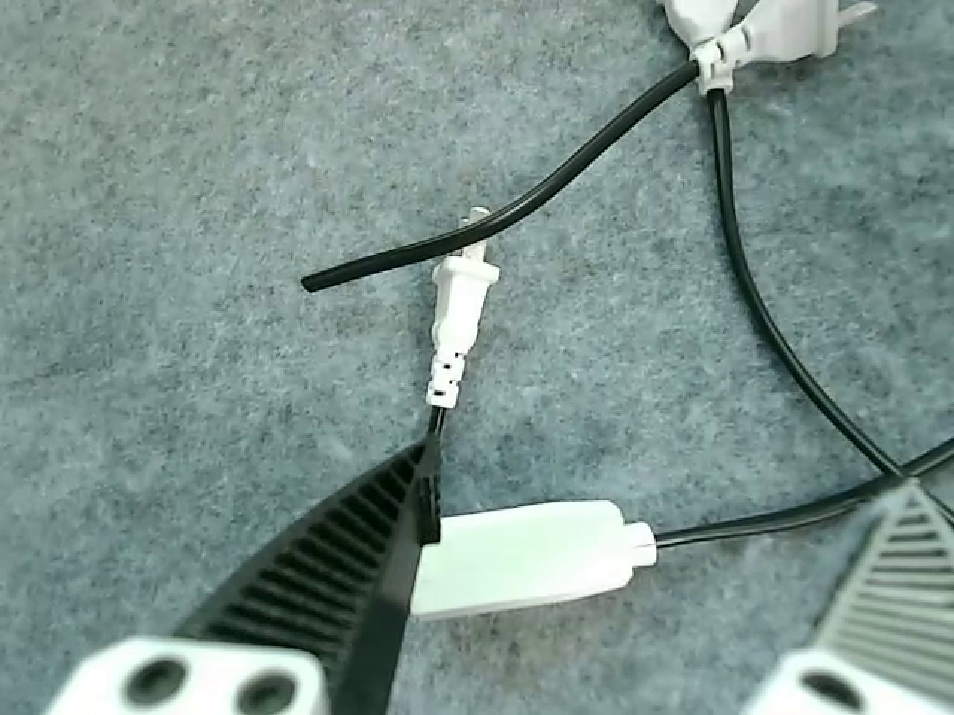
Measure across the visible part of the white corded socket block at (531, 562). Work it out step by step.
True size ≈ 2.1 cm
Edge pixels: (523, 506), (537, 605)
Size in the image = √((537 - 523)² + (605 - 506)²) = 100 px
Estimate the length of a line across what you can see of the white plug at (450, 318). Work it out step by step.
True size ≈ 4.1 cm
Edge pixels: (426, 391), (476, 244)
Size in the image = √((476 - 426)² + (391 - 244)²) = 155 px
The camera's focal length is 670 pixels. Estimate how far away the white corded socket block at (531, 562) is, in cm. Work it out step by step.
Distance = focal length · true size / size in the image = 670 · 2.1 / 100 = 14.1 cm
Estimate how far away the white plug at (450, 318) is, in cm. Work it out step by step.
Distance = focal length · true size / size in the image = 670 · 4.1 / 155 = 17.7 cm
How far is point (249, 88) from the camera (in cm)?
21.9
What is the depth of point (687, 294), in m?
0.180
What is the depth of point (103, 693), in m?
0.068
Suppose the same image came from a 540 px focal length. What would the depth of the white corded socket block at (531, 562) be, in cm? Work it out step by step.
Distance = focal length · true size / size in the image = 540 · 2.1 / 100 = 11.3 cm
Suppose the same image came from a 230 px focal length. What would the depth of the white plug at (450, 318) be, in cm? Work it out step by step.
Distance = focal length · true size / size in the image = 230 · 4.1 / 155 = 6.1 cm
